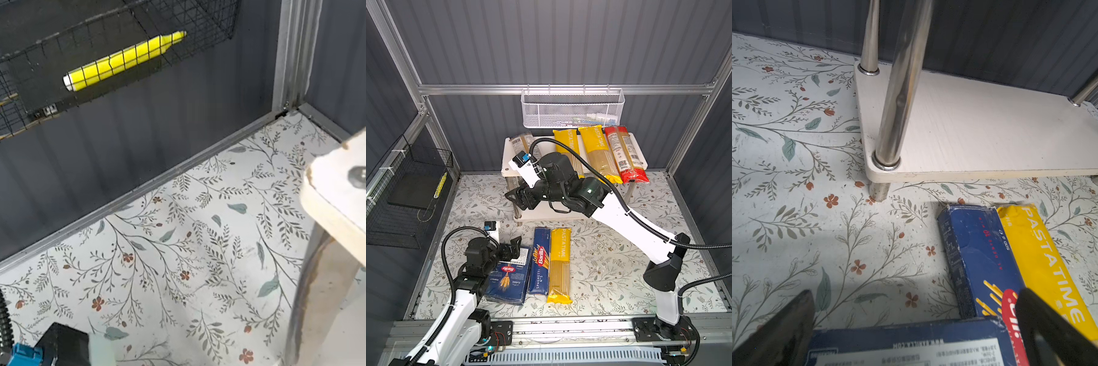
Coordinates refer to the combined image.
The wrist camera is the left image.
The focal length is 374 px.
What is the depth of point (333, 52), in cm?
61.7
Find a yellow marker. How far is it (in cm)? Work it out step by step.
Location: (124, 60)
Opposite edges: (65, 85), (185, 35)
Apparent span = sqrt((185 - 65)**2 + (85 - 35)**2) = 130 px
Real span ~ 12.2 cm
Distance from the camera = focal length * real span / apparent span = 374 * 12.2 / 130 = 35.1 cm
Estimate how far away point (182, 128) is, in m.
0.66
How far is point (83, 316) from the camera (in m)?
0.51
